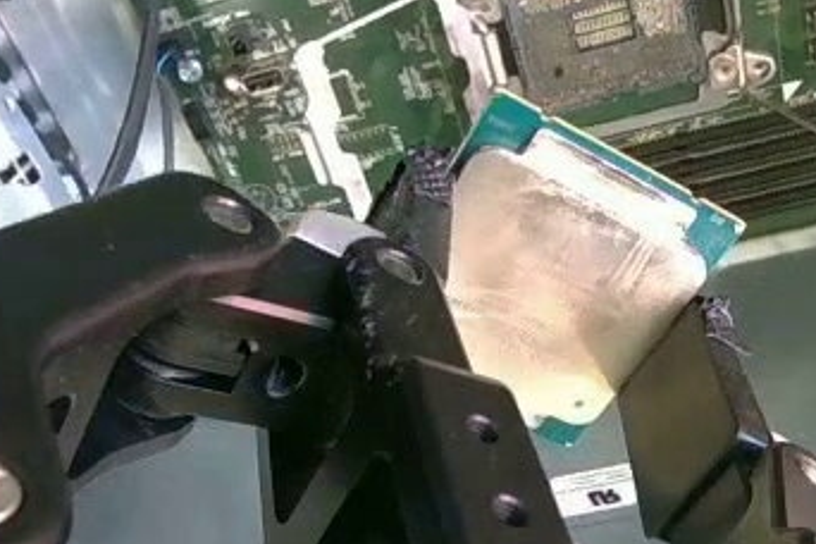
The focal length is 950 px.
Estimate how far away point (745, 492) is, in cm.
11.6
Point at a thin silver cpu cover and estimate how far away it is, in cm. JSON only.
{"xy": [580, 251], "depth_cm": 14.4}
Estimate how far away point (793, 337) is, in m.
0.302
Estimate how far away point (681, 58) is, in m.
0.303
